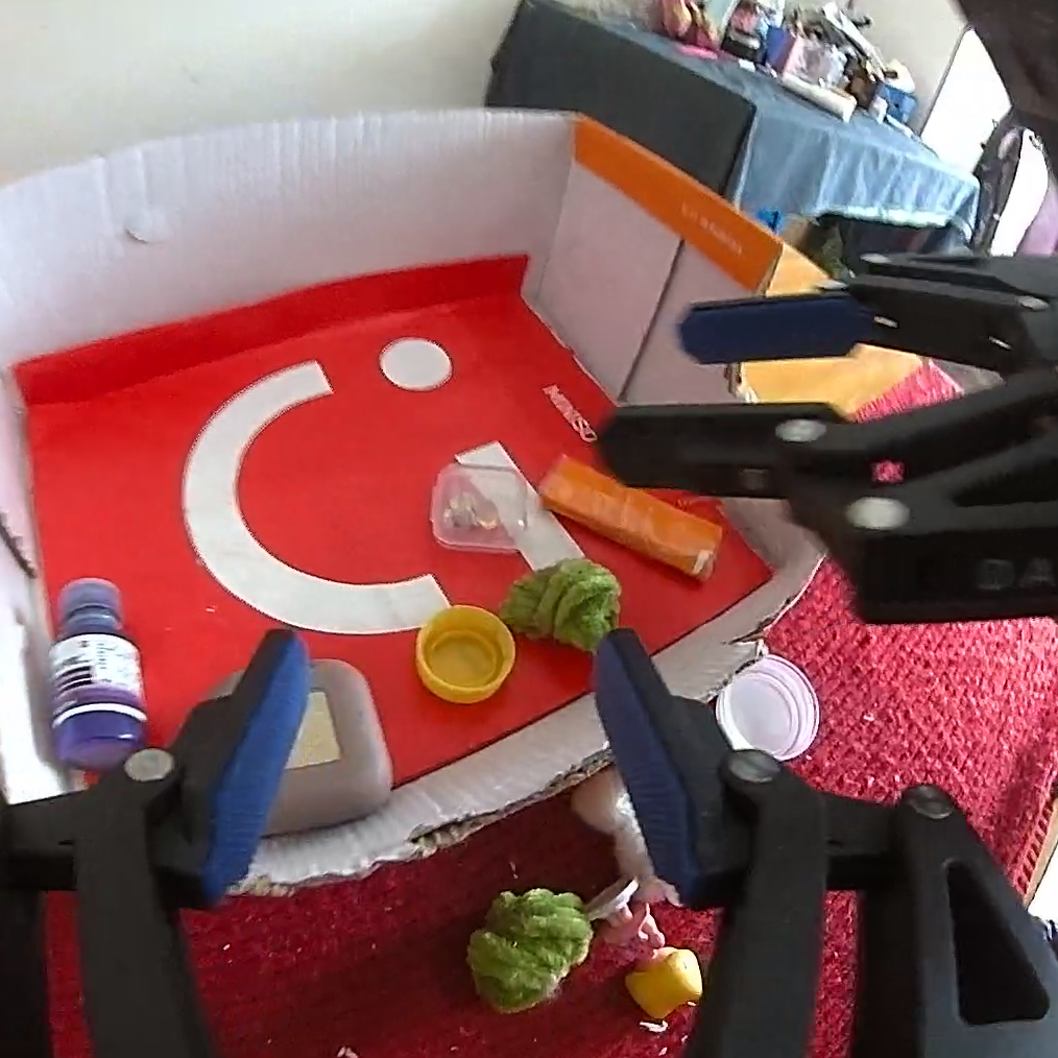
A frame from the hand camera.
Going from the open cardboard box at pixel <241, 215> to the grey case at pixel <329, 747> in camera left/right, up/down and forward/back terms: 5.4 cm right, 18.0 cm down and 8.2 cm back.
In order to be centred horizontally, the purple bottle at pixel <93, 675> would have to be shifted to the right.
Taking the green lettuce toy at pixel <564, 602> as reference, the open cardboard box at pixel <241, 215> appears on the left side in the photo.
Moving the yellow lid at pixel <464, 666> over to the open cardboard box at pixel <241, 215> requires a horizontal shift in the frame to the left.
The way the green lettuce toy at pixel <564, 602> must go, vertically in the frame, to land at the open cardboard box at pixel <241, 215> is up.
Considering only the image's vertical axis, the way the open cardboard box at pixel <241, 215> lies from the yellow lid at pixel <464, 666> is up.
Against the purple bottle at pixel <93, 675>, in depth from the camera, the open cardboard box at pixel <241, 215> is farther.
